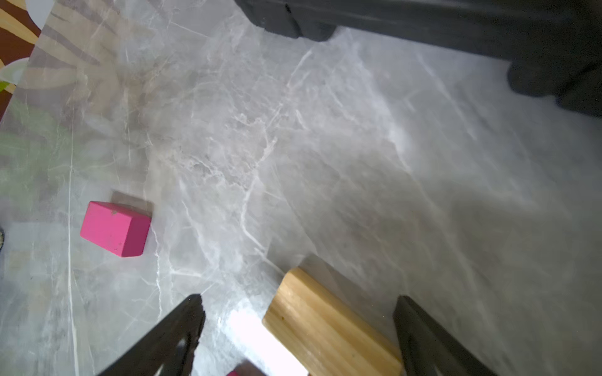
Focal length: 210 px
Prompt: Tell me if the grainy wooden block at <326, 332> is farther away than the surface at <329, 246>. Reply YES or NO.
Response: NO

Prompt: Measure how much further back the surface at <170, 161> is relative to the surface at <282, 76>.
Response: It's 0.026 m farther away.

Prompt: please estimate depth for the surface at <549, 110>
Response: Maybe 0.092 m.

